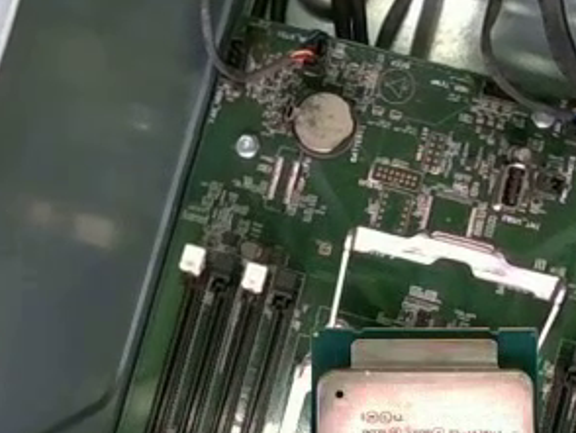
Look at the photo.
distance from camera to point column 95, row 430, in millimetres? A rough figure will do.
255 mm

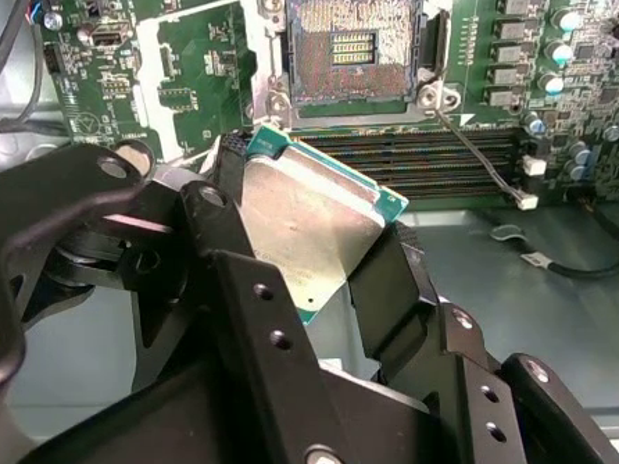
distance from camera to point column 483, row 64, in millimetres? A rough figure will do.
258 mm

